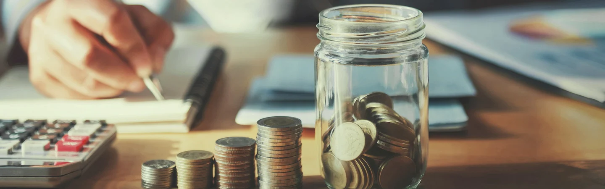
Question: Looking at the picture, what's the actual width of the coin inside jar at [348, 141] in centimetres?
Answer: 2.2 cm

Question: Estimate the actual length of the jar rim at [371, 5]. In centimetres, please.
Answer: 5.9 cm

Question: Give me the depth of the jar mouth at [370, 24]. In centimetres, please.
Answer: 46.8 cm

